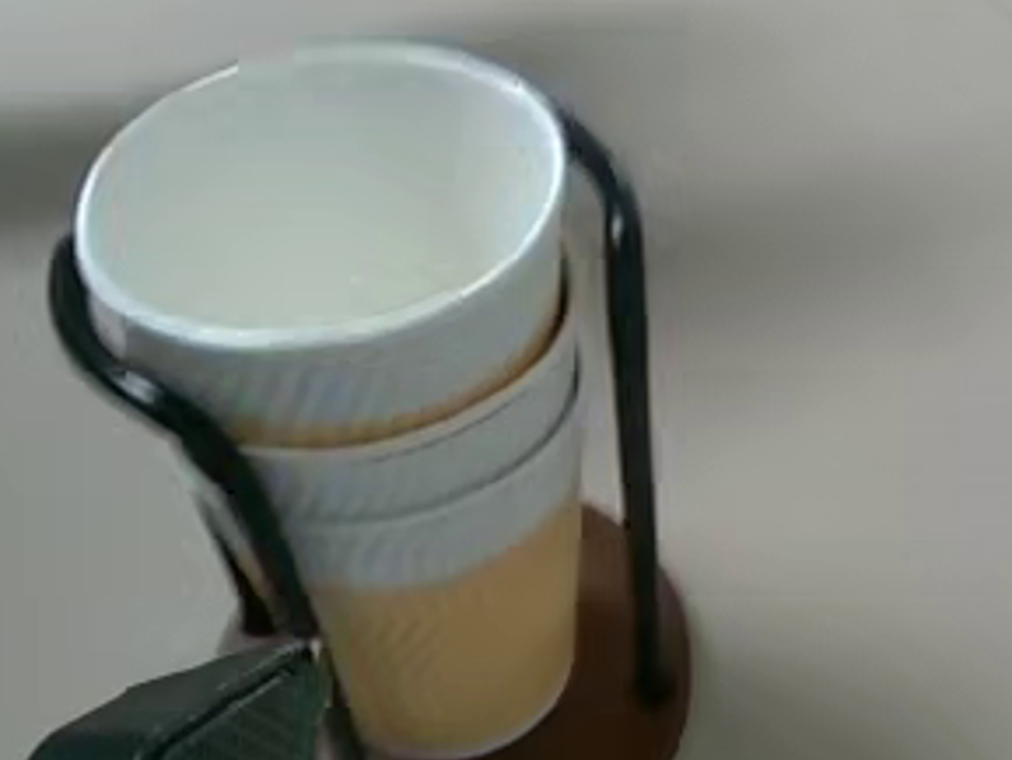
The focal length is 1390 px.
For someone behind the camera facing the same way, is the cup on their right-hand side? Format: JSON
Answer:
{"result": "no"}
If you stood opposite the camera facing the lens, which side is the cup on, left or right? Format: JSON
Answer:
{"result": "right"}
